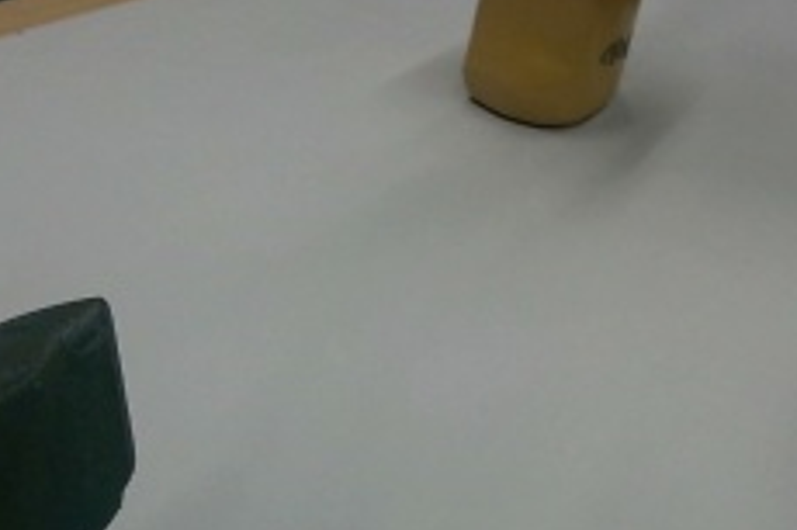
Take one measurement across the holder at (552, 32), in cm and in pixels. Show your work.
True size ≈ 6.8 cm
Edge pixels: (479, 9), (628, 41)
Size in the image = √((628 − 479)² + (41 − 9)²) = 152 px
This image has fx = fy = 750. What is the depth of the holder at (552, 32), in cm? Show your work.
Distance = focal length × true size ÷ size in the image = 750 × 6.8 ÷ 152 = 33.6 cm
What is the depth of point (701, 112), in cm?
38.4
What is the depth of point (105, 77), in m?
0.359
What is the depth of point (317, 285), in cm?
25.3
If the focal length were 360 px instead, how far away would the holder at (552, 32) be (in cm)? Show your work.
Distance = focal length × true size ÷ size in the image = 360 × 6.8 ÷ 152 = 16.1 cm
